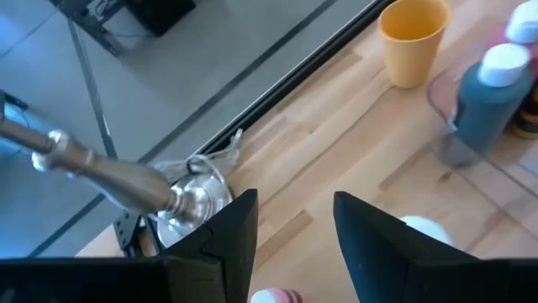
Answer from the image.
(1) So the gripper's too close to the pink paint bottle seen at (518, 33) — which way should it move in the image, up or down?
Solution: down
(2) Must the pink paint bottle travel right to line up horizontally with the gripper, which stays where it is? Answer yes or no.
Solution: no
(3) Are my jaws positioned on the right of the white cap seen at (507, 58)? Answer yes or no.
Solution: no
(4) Moving the gripper 0.29 m ahead, are its fingertips carried past the pink paint bottle? Answer yes or no.
Solution: yes
